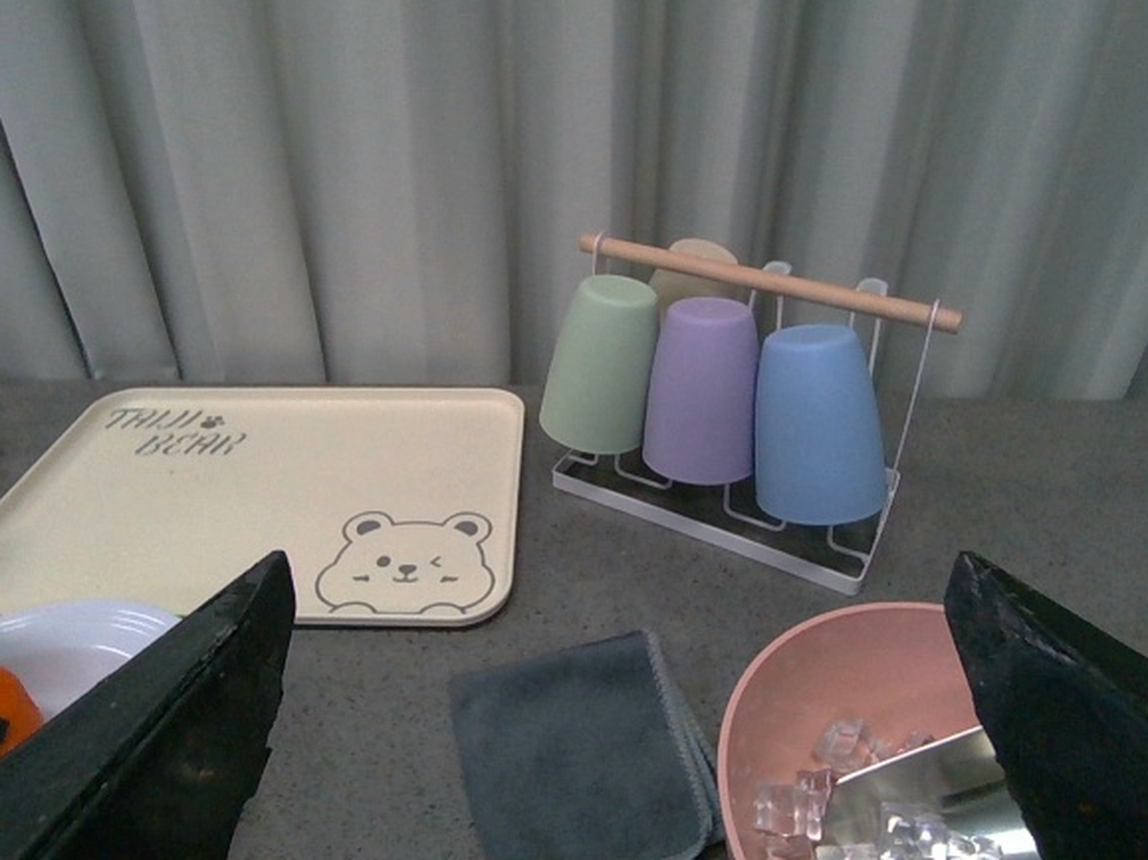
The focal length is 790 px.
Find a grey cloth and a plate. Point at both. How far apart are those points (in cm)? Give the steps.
Grey cloth: pixel (585, 752), depth ≈ 40.2 cm
Plate: pixel (66, 646), depth ≈ 44.2 cm
Gap in the image plane ≈ 29.4 cm
Depth gap = 44.2 - 40.2 = 4.0 cm
Total distance = sqrt(gap in the image plane^2 + depth gap^2) = sqrt(29.4^2 + 4.0^2) = 29.7 cm
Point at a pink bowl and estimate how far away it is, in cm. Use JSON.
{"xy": [881, 662], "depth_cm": 37.4}
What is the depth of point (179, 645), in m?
0.080
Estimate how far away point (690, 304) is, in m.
0.506
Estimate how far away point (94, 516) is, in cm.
58.5
